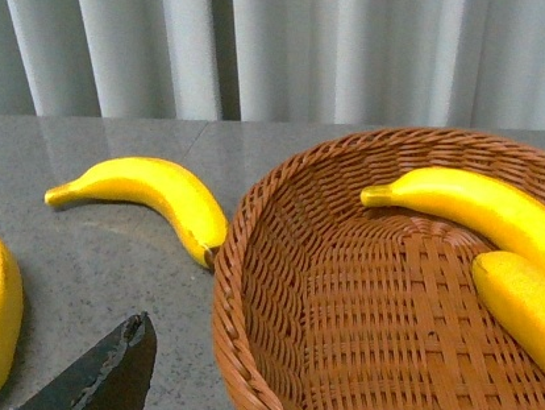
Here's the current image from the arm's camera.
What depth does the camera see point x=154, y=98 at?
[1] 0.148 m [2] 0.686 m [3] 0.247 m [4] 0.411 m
2
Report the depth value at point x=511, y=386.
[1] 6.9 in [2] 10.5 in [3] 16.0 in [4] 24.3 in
2
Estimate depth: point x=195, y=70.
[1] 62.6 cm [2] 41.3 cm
1
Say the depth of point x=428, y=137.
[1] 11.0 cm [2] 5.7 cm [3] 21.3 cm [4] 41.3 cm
4
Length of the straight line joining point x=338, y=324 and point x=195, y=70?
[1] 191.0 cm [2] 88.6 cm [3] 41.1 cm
3
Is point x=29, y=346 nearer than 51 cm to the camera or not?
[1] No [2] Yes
2
